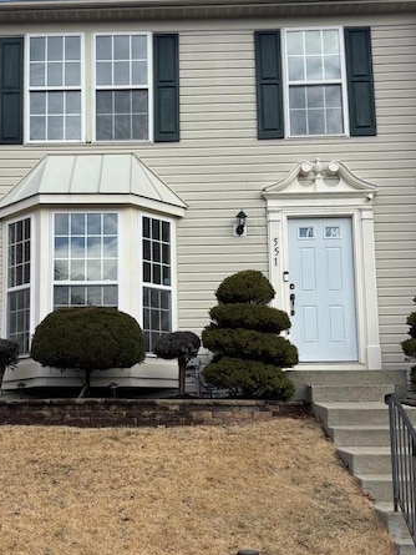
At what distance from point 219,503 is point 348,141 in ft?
21.2

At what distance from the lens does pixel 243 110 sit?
35.8 ft

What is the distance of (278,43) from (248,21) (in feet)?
1.73

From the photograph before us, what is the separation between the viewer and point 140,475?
6.35 meters

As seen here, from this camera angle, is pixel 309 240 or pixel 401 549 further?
pixel 309 240

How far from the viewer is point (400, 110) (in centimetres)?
1105

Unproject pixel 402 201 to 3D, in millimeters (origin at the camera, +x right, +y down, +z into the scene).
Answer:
(2653, -1028, 10791)

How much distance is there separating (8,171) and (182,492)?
20.1ft

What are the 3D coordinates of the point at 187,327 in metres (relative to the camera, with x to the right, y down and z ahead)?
(-0.28, 0.68, 10.32)

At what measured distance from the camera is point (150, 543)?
16.9ft

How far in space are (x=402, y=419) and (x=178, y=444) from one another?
2299 mm

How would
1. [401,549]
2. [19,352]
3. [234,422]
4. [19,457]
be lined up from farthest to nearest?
1. [19,352]
2. [234,422]
3. [19,457]
4. [401,549]

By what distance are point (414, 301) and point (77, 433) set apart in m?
4.80

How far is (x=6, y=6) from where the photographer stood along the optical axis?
10602mm

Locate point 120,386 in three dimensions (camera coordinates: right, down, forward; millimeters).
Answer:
(-1103, 1362, 9431)

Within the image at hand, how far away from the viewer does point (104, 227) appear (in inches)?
396

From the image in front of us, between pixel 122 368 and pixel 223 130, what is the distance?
3.76m

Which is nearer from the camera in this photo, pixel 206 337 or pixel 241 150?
pixel 206 337

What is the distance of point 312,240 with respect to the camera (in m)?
10.6

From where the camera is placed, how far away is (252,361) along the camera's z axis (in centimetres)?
870

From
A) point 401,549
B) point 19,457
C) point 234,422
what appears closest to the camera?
point 401,549

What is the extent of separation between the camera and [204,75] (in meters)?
11.0
